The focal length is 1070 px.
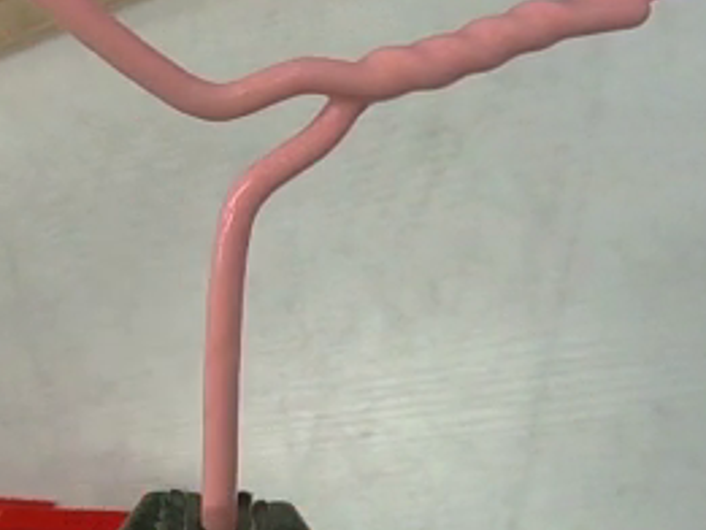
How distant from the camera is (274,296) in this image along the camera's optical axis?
0.427m

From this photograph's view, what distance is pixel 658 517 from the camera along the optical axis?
36.7 cm

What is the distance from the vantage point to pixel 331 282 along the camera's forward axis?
1.382ft

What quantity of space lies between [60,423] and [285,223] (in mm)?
129

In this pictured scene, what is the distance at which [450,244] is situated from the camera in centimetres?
41.1

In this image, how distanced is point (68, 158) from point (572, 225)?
21.9 cm

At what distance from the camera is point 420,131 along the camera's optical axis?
0.424 metres

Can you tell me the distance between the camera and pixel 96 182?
46.4 cm

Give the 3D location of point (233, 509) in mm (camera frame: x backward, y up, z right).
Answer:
(-134, -31, -15)

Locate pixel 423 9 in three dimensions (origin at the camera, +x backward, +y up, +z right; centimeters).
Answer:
(-43.6, 9.9, 2.6)

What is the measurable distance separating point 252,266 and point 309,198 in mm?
35

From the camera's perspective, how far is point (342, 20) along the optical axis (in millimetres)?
445

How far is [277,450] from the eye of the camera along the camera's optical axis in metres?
0.412

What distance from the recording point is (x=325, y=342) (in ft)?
1.366

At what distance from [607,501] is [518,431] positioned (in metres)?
0.039

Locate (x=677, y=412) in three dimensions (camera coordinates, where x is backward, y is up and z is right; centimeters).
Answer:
(-37.4, -5.1, 10.9)

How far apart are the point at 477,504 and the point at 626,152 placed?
13.7cm

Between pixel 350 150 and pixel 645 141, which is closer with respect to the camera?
pixel 645 141

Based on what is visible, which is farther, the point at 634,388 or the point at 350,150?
the point at 350,150

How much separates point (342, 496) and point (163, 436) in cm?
8.0
